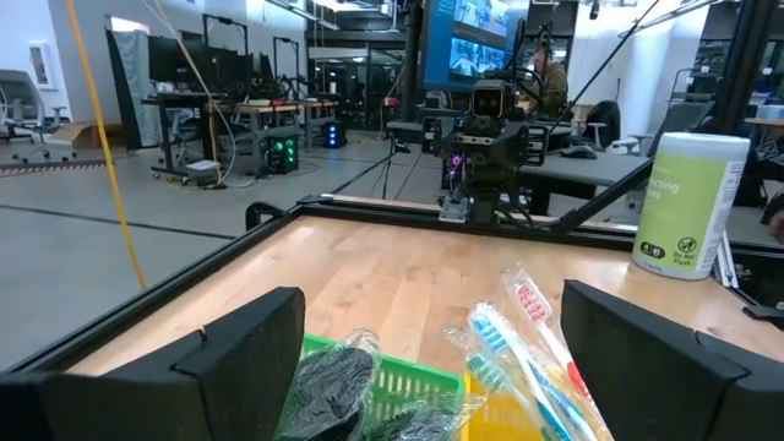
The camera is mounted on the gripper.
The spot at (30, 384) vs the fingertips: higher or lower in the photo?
lower
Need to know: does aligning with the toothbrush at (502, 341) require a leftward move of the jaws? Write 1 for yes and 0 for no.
0
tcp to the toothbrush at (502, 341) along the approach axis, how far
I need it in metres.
0.139
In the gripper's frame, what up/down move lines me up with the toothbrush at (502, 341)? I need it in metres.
down by 0.118
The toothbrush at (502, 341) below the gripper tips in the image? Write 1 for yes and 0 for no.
1
